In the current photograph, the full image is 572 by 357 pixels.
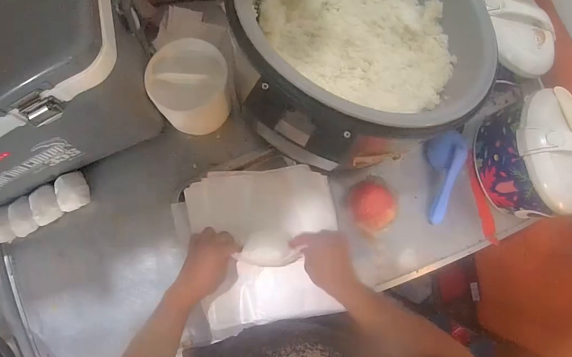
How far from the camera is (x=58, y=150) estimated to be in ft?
1.450

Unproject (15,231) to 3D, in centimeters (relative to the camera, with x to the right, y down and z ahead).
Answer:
(-59.5, 9.1, 55.4)

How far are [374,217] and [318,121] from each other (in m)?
0.323

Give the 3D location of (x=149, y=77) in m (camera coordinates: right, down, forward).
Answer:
(-0.215, -0.168, 0.490)

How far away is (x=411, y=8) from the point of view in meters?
0.479

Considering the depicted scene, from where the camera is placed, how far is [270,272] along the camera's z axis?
60.8 centimetres

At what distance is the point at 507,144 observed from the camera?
1.832 feet

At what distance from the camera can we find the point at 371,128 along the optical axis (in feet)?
1.175

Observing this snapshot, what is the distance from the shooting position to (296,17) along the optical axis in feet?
1.649

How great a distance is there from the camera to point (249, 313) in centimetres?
58.9

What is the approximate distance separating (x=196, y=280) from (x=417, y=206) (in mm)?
466

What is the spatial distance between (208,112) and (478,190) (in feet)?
2.007

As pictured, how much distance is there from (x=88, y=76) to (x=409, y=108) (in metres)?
0.422

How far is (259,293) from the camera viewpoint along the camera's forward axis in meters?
0.600

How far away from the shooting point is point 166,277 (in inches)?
23.67

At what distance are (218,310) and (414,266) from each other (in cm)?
40.8

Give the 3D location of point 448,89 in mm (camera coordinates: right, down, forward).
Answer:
(253, -147, 472)
